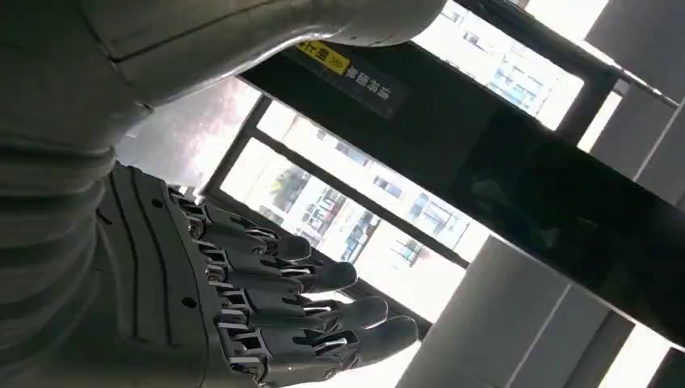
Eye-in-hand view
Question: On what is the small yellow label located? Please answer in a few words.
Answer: On the wide black panel

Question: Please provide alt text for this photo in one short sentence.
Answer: A tilted view of a dark robotic hand in front of bright windows and a wide black panel.

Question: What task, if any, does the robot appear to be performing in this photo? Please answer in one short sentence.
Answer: No clear task is evident, as the robotic hand is open and holds nothing visible.

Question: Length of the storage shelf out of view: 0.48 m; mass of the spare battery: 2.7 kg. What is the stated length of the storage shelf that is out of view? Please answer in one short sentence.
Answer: The storage shelf is stated to be 0.48 m long.

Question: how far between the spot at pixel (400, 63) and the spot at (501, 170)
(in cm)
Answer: approx. 19.3 cm

